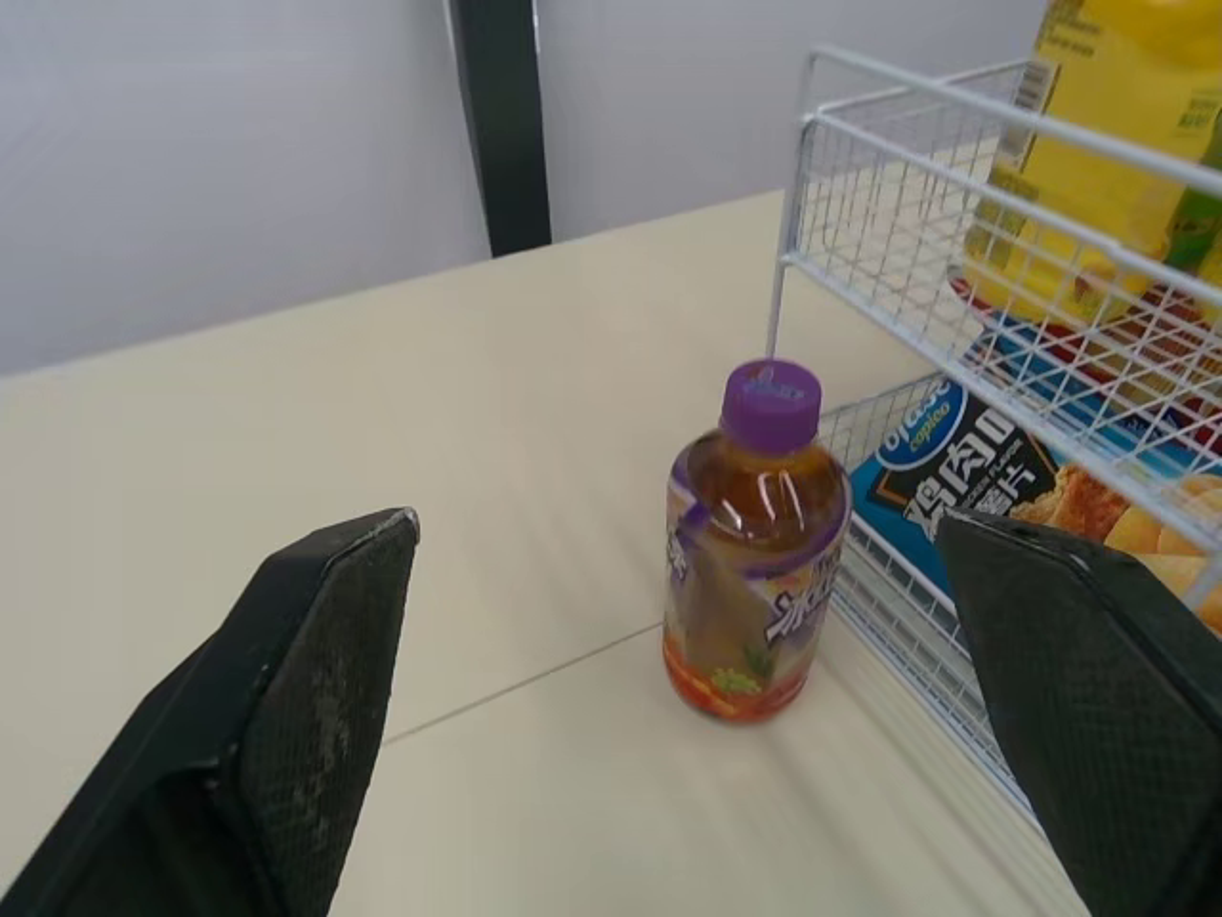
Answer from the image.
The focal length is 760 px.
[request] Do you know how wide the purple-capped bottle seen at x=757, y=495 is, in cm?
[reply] Roughly 5.7 cm
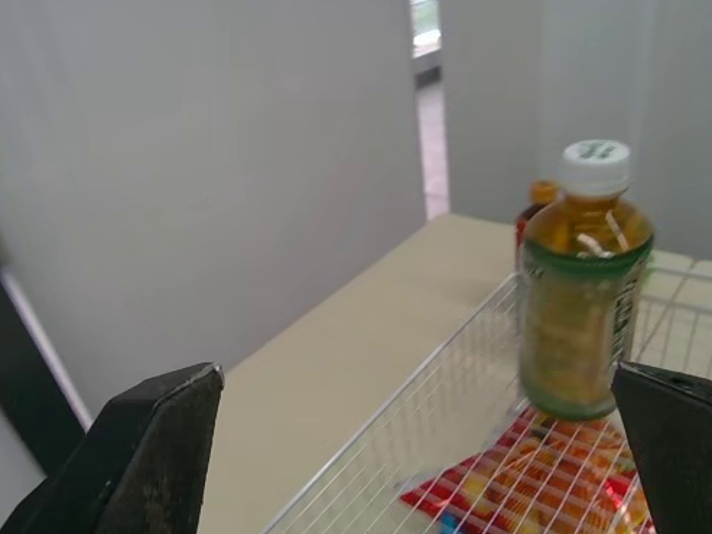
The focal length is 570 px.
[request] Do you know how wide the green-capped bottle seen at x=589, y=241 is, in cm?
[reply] Roughly 5.4 cm
